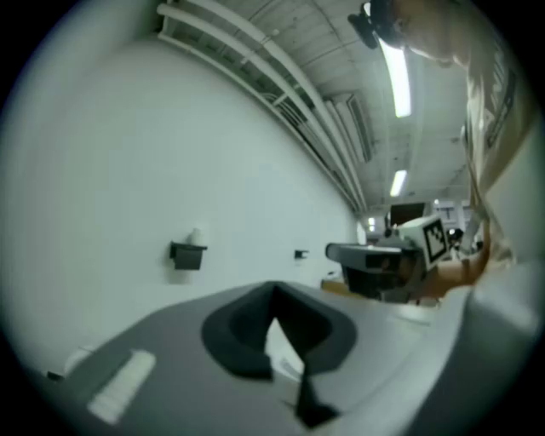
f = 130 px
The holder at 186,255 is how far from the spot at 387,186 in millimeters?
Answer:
3880mm
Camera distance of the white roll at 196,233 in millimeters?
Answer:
579mm
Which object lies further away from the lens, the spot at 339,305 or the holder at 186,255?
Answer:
the holder at 186,255
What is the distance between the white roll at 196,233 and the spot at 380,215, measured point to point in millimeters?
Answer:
5240mm
